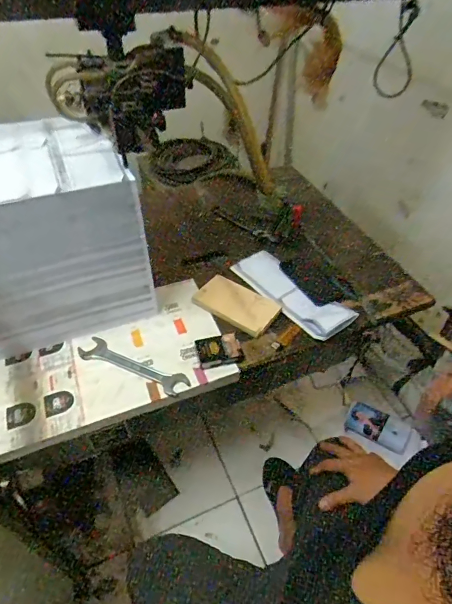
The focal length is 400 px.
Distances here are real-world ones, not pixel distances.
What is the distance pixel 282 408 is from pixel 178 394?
1.900 feet

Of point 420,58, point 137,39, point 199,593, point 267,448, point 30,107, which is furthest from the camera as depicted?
point 30,107

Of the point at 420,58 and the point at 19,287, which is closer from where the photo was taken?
the point at 19,287

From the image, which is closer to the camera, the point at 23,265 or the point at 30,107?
the point at 23,265

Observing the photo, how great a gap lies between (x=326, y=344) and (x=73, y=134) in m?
0.632

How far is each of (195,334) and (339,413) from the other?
2.062 feet

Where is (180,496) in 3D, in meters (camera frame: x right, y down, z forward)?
(-0.124, 0.530, 1.085)

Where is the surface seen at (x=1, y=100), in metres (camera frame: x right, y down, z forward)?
(-0.799, -0.716, 1.458)

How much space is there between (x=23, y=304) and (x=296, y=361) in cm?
53.5

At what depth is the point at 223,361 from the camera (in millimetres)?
775

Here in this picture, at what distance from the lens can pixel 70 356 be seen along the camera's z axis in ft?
2.629

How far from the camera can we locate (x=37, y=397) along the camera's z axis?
2.404 ft

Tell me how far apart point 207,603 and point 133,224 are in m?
0.603

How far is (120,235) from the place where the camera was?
0.715m

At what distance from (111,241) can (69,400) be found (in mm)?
300

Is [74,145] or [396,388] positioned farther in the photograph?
[396,388]

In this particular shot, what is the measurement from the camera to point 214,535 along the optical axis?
103.2 centimetres

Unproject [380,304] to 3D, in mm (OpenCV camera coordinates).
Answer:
(341, 6, 876)

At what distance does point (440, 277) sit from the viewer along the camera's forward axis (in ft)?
3.733

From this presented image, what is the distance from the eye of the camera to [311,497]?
0.663 m

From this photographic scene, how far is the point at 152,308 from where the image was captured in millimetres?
860

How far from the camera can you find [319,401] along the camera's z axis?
4.073 ft

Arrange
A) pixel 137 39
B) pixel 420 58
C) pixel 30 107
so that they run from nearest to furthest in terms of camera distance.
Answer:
pixel 137 39 < pixel 420 58 < pixel 30 107
